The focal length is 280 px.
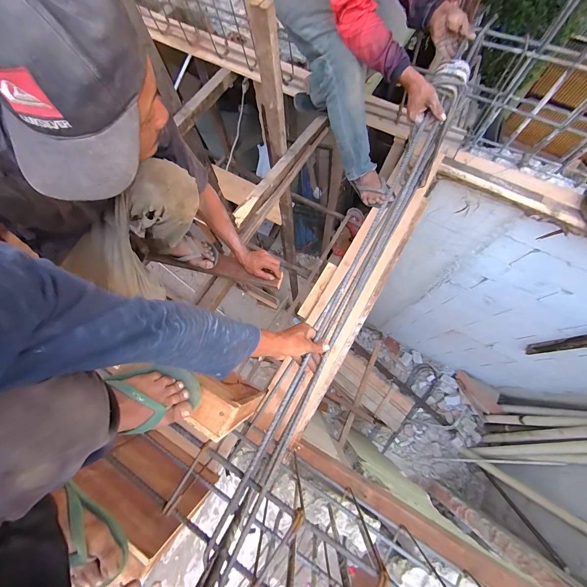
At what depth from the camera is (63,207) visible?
0.571 metres

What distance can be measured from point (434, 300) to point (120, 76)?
254.2 cm

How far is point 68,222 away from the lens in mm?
617

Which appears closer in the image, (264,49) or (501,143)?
(264,49)

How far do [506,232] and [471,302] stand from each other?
89.2 cm

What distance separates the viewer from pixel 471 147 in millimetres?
1120

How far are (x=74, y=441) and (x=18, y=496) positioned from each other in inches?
1.32

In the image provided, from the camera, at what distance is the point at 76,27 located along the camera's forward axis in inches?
10.98

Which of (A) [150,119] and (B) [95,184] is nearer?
(B) [95,184]

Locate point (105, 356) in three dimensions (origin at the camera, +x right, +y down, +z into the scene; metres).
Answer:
(-0.151, 0.050, 0.226)

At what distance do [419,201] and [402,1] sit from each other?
1.916 ft

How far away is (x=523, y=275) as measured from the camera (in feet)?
5.399

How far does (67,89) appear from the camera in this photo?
29.6cm

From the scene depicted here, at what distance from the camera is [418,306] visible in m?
2.684

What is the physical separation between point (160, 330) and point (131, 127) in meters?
0.268

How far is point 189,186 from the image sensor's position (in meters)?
0.628

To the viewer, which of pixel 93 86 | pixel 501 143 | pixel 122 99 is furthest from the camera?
pixel 501 143

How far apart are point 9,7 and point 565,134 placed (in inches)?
56.61

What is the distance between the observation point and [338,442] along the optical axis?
1942 millimetres

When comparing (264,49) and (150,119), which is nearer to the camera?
(150,119)

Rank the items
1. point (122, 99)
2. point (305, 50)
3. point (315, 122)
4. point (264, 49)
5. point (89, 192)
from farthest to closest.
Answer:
point (315, 122) → point (305, 50) → point (264, 49) → point (89, 192) → point (122, 99)

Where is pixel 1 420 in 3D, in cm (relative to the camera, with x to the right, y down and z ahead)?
(-16.2, 7.0, 15.6)

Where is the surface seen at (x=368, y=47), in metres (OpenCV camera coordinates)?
(0.192, -0.634, 0.725)
